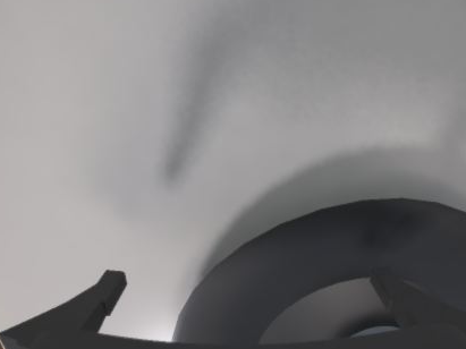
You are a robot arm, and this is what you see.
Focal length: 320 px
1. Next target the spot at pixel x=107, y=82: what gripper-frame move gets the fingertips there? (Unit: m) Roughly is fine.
left by 0.07 m, up by 0.08 m, forward by 0.04 m
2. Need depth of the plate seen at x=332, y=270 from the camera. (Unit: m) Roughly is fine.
0.13 m
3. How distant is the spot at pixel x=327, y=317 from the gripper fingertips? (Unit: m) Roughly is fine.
0.05 m
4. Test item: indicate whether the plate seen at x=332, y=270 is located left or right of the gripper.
right
